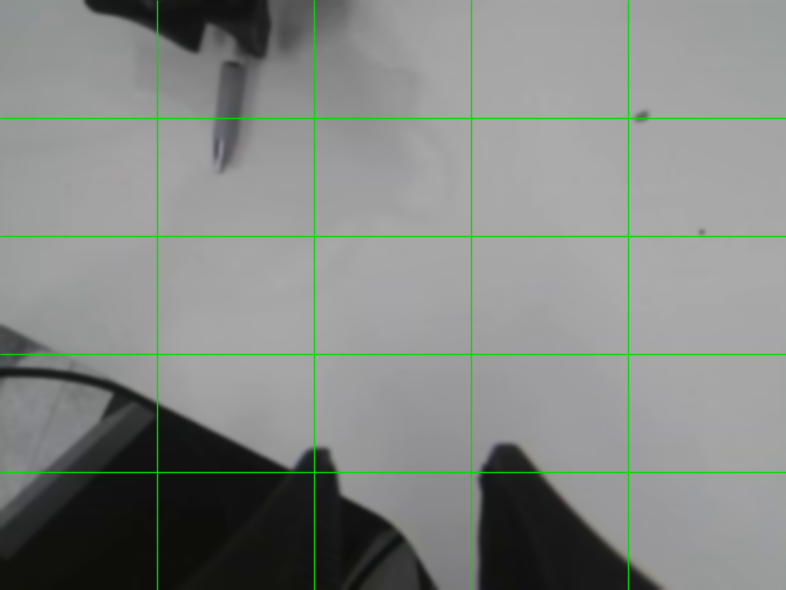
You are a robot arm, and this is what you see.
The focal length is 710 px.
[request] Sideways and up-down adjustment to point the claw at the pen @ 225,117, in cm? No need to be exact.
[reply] 9 to the left, 2 up
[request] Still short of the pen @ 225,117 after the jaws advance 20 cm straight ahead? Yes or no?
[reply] yes
